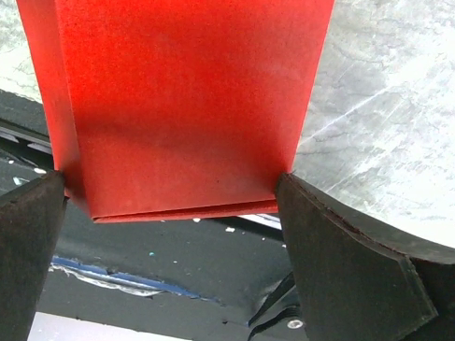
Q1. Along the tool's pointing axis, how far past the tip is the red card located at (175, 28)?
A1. It's 0.010 meters.

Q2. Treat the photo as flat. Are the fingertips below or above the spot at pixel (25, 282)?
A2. The fingertips appear above the spot at pixel (25, 282) in the photo.

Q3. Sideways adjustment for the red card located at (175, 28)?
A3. That's 0.003 meters to the right.

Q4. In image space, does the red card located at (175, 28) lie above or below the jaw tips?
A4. The red card located at (175, 28) appears above the jaw tips in the 2D image.

